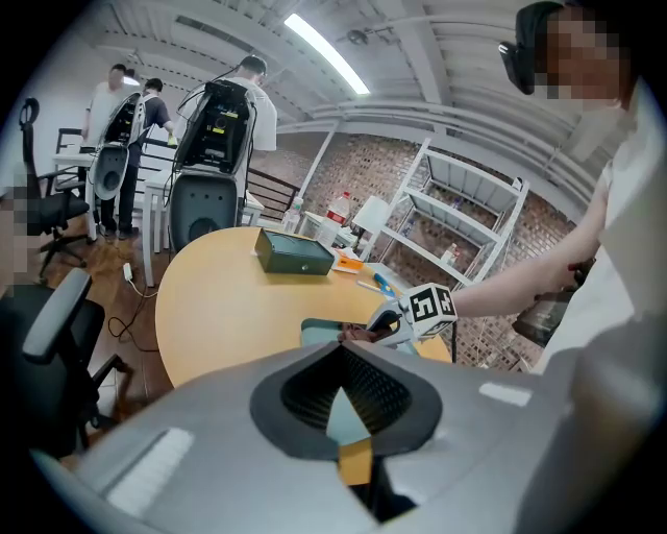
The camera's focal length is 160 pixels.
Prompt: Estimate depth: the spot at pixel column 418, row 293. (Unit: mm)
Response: 277 mm.

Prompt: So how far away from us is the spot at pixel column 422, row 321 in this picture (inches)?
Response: 9.8 in.

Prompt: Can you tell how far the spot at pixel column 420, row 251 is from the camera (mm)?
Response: 1192 mm.

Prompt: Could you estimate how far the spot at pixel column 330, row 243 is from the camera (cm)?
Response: 81.9 cm.

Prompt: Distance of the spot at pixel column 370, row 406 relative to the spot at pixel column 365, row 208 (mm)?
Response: 803 mm.

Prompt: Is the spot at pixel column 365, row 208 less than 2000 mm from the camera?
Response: Yes.

